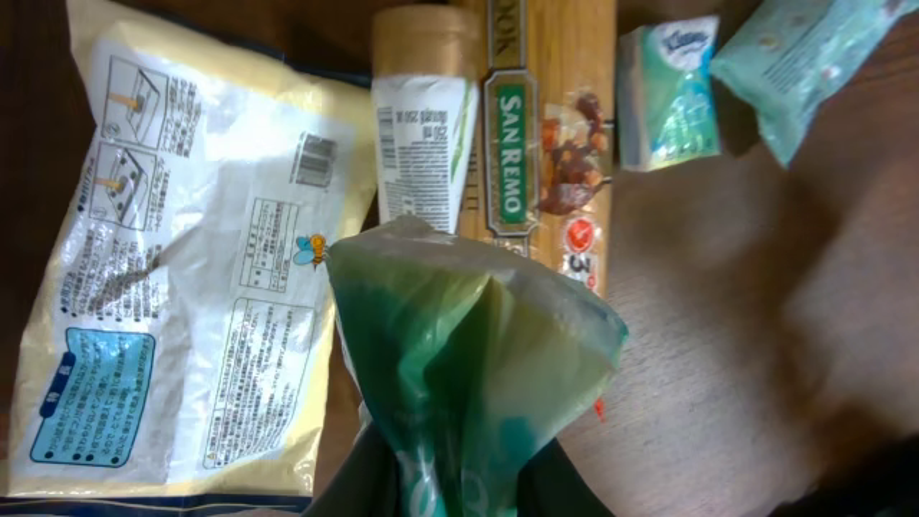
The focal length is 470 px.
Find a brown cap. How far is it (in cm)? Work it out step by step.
Location: (425, 35)
Endpoints: (372, 41), (478, 42)
Span in pixels = sqrt((478 - 372)**2 + (42 - 41)**2) = 106 px
Actual span ~ 4.6 cm
Distance from the camera = focal length * actual span / span in pixels = 470 * 4.6 / 106 = 20.4 cm
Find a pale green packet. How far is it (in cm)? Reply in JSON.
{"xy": [799, 49], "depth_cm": 25.7}
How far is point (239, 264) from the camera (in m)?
0.21
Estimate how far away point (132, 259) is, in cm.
19.4
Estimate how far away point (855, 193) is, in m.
0.33
